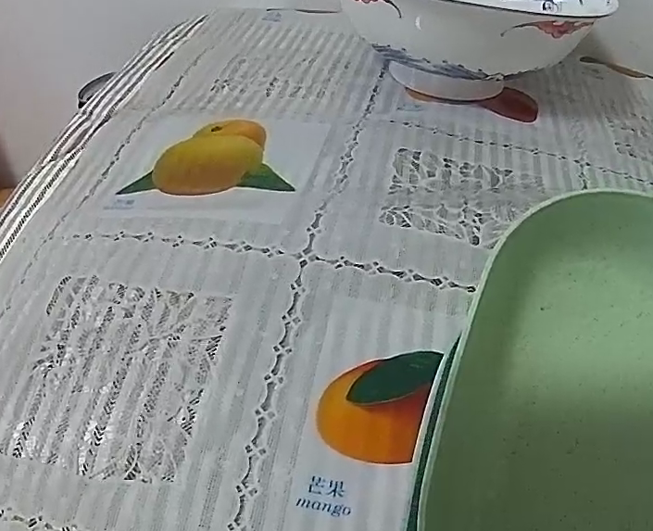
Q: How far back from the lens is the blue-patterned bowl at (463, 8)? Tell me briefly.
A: Roughly 256 millimetres.
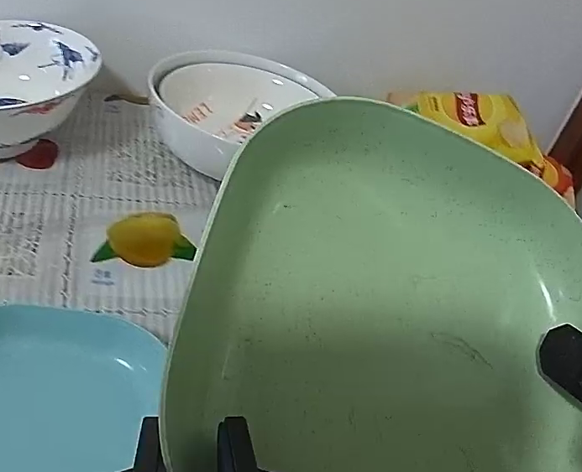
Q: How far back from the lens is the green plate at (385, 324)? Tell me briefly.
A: Roughly 153 millimetres.
